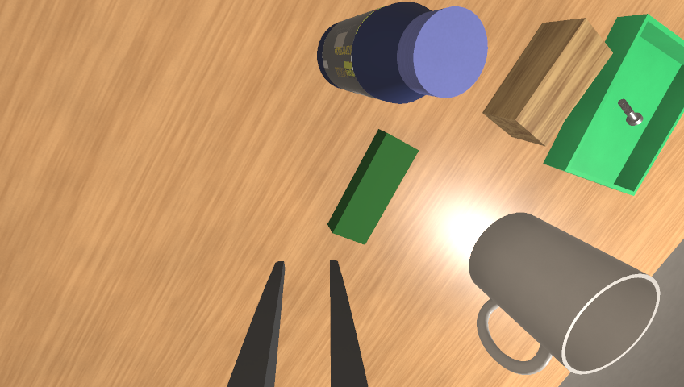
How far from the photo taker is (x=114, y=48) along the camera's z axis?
189 millimetres

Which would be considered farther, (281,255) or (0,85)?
(281,255)

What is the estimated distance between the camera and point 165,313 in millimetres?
254

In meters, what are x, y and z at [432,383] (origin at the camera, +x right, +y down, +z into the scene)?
(0.101, 0.210, 0.378)

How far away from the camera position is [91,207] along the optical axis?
0.701 ft

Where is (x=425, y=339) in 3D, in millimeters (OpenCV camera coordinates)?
(85, 150, 349)

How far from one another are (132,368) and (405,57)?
0.966 ft

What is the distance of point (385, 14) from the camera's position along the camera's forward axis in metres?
0.14

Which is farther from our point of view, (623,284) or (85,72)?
(623,284)

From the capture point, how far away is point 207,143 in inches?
8.66

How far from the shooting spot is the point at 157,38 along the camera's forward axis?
19.3 centimetres

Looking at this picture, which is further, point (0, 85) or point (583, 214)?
point (583, 214)

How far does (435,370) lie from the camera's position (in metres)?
0.37

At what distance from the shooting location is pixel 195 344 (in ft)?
0.89

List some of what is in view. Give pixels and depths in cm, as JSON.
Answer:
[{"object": "bottle", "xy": [405, 52], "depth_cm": 12.2}, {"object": "tray", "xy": [643, 92], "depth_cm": 31.1}, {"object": "bolt", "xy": [630, 114], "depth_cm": 30.5}, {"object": "mug", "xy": [556, 293], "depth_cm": 24.4}, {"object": "block", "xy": [372, 187], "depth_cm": 24.9}]

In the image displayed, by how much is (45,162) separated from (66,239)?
0.05 metres

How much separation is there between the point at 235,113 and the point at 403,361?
29.2 cm

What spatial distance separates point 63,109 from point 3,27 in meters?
0.04
